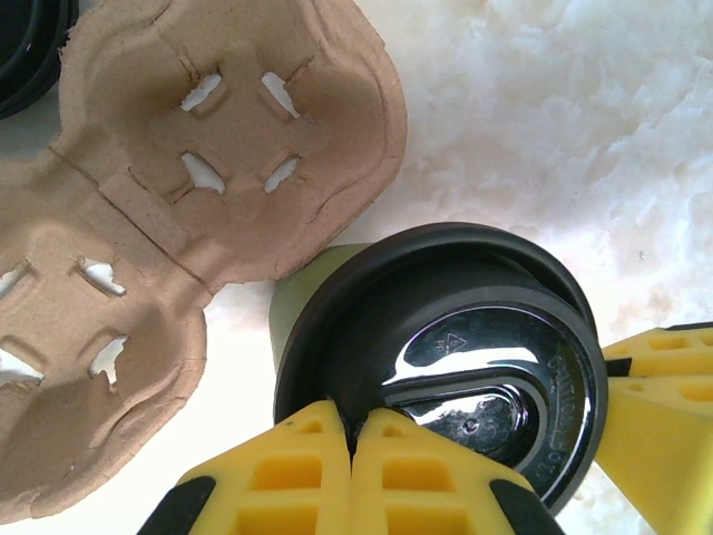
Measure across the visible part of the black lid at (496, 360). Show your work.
Physical size ≈ 7.4 cm
Opposite edges: (310, 301), (606, 396)
Size in the image = √((606 - 310)² + (396 - 301)²) = 311 px
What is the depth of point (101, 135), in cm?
14.0
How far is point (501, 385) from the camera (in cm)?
9.7
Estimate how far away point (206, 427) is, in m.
0.204
